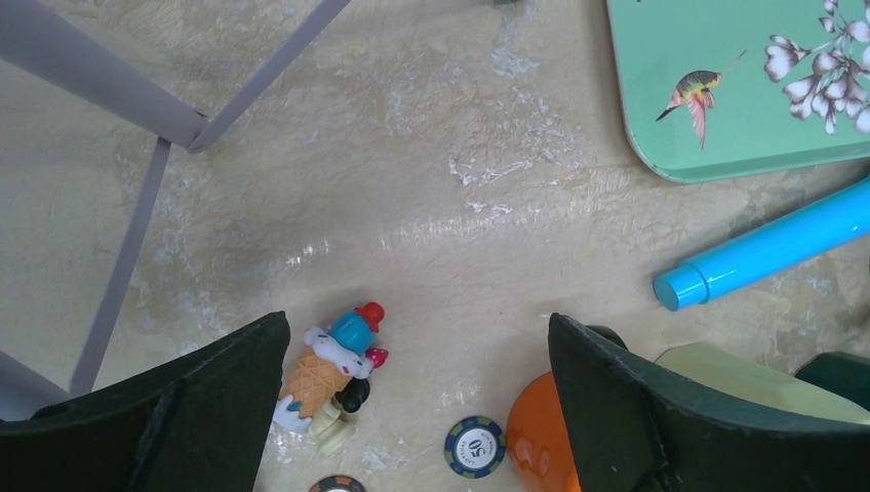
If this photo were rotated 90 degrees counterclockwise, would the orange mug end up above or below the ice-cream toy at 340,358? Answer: above
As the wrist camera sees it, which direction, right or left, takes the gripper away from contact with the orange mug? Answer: left
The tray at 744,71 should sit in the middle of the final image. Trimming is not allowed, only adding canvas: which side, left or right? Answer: right
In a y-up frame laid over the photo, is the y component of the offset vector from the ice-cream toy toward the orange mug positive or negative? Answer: negative
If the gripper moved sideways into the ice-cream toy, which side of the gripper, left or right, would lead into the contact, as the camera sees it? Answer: left
